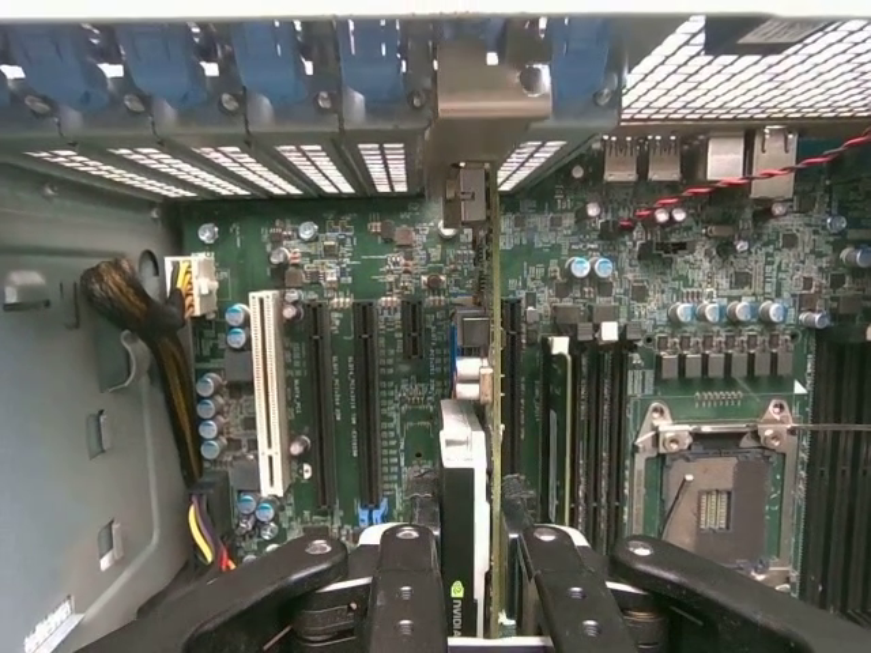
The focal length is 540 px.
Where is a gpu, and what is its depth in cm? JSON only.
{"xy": [464, 471], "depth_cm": 12.3}
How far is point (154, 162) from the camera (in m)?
0.14
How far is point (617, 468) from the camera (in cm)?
24.0
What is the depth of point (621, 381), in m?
0.23
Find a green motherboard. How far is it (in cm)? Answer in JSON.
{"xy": [342, 257], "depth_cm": 22.8}
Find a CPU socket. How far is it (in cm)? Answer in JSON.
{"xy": [712, 497], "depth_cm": 24.4}
